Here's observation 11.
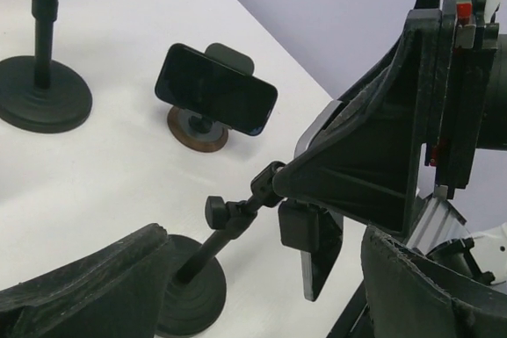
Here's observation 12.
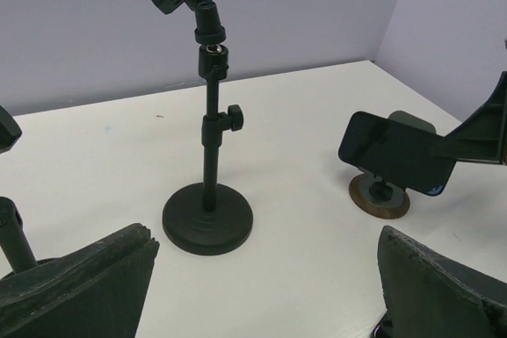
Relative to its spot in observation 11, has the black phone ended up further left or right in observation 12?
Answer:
right
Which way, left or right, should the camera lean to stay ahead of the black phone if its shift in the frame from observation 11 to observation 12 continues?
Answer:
right
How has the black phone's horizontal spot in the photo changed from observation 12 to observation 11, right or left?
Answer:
left
